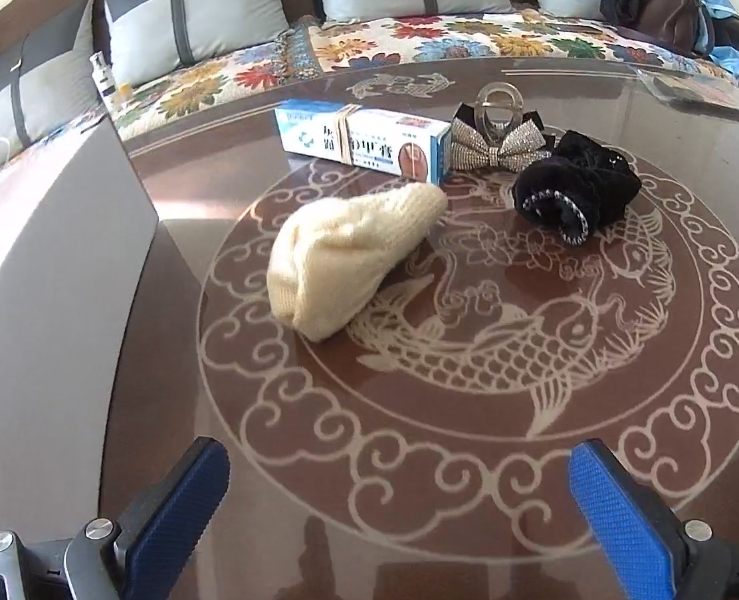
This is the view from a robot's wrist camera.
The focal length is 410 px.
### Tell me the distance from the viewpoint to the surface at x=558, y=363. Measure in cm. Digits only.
17.4

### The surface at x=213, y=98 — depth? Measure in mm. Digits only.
685

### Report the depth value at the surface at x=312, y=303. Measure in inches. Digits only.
6.6

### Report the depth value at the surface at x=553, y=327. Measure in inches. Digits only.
7.3

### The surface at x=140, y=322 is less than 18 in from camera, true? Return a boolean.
true

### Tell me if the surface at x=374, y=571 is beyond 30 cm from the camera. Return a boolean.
false

